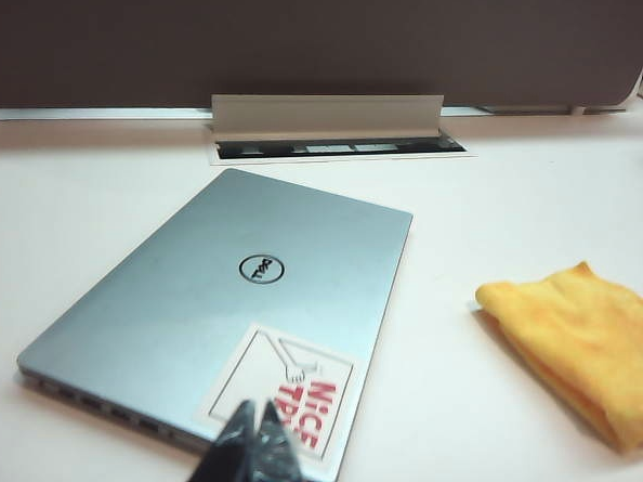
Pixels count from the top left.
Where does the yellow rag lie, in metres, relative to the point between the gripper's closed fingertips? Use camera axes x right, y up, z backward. (0.239, -0.049, -0.328)
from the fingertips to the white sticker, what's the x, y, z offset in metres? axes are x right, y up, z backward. (0.014, -0.072, -0.248)
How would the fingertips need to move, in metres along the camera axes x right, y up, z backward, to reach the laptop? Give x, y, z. (-0.033, -0.025, -0.313)
